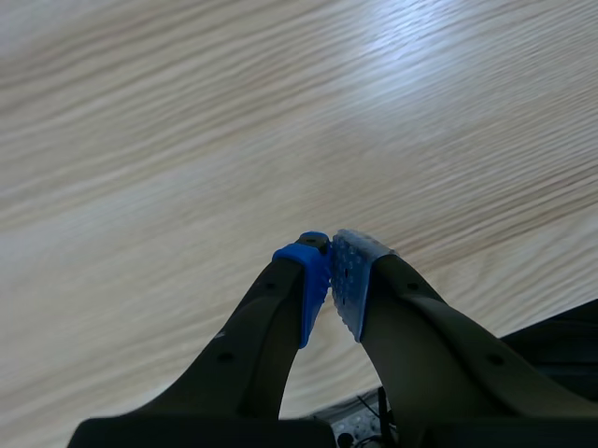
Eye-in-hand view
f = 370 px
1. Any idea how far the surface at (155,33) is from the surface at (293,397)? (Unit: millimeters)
173 mm
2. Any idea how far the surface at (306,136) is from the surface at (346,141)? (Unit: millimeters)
18 mm
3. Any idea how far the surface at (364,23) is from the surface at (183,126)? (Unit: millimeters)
92 mm
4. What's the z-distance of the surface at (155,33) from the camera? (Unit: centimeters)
16.4 cm
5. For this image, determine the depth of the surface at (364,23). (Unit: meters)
0.160 m
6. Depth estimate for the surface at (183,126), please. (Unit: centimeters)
16.3 cm
